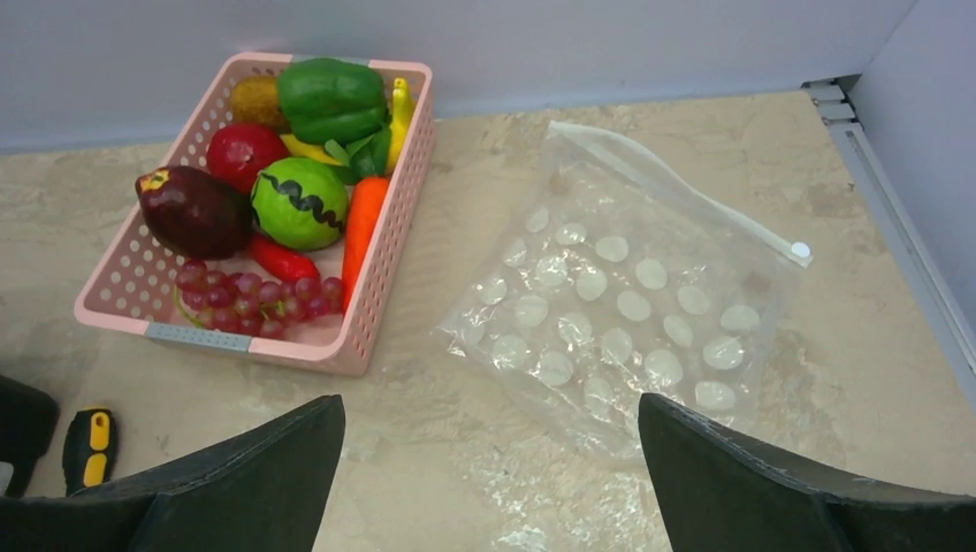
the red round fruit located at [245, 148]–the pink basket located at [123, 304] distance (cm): 16.1
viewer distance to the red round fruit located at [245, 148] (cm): 43.6
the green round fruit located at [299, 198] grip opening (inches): 3.0
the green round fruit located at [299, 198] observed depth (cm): 40.6
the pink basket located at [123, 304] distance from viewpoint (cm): 39.4
